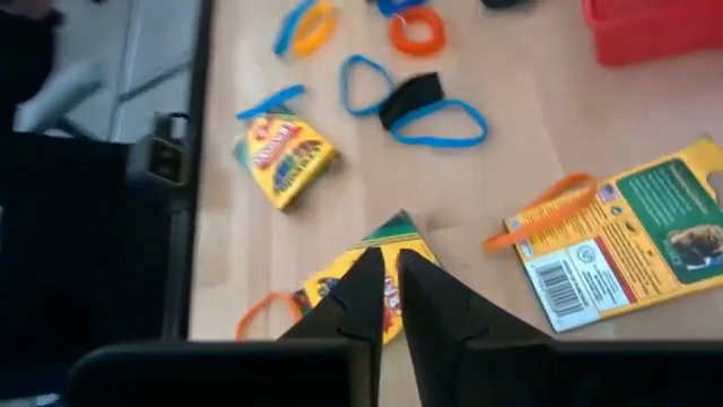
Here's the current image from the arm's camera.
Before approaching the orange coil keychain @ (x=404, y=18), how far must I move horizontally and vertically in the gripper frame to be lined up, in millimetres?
right: 30 and up: 94
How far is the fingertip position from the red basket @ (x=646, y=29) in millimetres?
209
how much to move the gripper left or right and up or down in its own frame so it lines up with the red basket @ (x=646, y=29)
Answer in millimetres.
right: 148 and up: 74
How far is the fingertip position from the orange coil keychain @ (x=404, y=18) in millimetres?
289
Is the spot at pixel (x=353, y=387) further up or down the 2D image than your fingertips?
down
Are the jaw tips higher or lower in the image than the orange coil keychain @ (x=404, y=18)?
lower
